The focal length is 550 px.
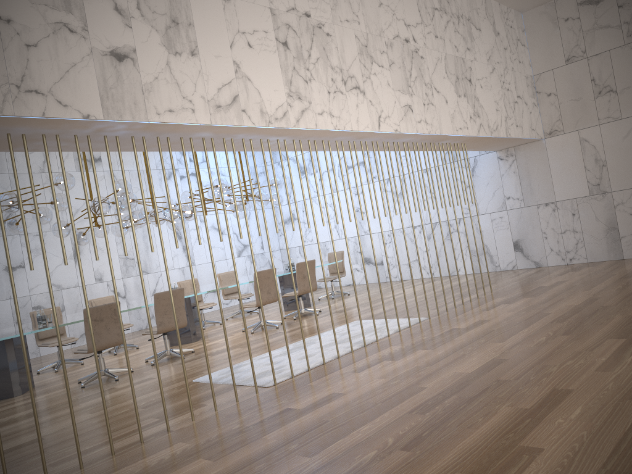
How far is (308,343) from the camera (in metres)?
7.12

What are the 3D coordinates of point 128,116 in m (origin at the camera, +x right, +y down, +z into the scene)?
(-1.47, -0.94, 4.28)

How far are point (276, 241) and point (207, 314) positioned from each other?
3442mm

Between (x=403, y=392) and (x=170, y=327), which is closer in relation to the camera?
(x=403, y=392)

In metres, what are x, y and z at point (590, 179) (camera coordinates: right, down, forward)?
(5.13, -1.07, 10.22)

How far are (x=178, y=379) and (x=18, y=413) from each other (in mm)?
1777

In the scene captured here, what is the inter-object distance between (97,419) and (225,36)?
12.6 feet

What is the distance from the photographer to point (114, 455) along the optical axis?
4.10 meters

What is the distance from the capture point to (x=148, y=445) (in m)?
4.20

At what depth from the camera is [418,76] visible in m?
7.54

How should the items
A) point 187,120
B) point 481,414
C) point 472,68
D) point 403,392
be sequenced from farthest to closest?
point 472,68 > point 187,120 > point 403,392 > point 481,414

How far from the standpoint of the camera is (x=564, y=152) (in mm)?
10476

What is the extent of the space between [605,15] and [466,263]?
544 cm

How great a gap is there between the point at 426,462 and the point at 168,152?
12120mm

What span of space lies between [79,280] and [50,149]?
7.79 m

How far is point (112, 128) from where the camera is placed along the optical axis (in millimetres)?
4416

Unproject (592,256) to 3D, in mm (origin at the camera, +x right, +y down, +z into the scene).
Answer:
(5233, 368, 10348)

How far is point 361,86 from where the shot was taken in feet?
21.5

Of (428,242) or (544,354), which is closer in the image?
(544,354)

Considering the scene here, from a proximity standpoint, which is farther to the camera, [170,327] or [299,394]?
[170,327]

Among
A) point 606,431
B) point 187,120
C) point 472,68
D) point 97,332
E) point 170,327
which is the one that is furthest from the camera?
point 472,68

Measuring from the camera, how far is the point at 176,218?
8829 mm

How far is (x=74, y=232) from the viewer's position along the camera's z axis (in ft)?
13.5
